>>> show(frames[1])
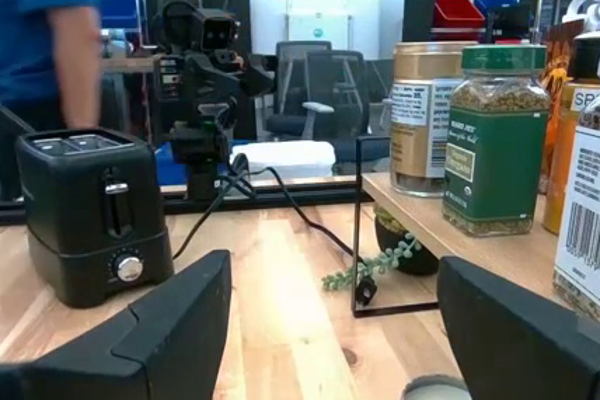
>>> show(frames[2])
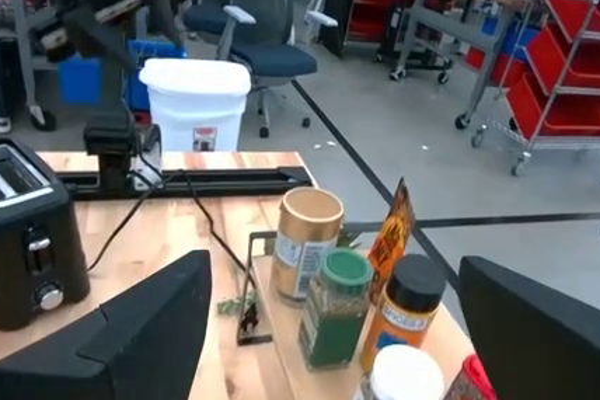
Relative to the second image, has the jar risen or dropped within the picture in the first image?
risen
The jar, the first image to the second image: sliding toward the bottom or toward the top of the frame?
toward the bottom
